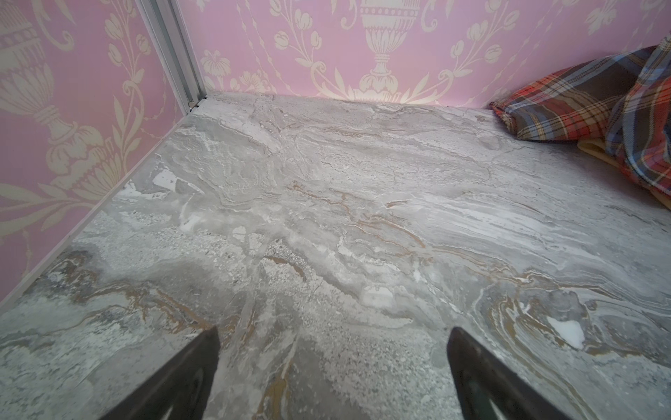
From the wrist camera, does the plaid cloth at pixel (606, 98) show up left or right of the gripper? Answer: right
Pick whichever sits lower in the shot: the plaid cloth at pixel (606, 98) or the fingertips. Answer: the fingertips
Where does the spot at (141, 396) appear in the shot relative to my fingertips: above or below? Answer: below
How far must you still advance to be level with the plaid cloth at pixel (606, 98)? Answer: 0.235 metres
